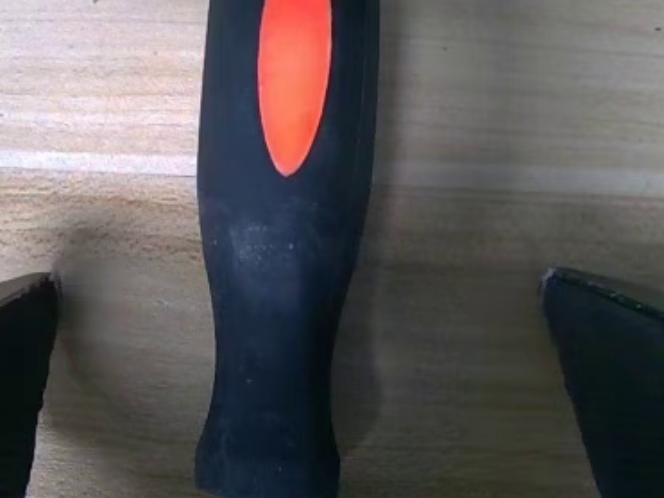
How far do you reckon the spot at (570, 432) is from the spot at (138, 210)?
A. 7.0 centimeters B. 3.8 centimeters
A
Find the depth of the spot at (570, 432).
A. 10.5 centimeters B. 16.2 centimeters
A
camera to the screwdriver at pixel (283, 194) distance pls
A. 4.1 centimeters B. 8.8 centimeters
B
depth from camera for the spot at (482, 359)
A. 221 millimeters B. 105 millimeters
B
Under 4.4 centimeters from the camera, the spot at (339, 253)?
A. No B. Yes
A
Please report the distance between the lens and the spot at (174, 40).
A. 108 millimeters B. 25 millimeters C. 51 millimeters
A
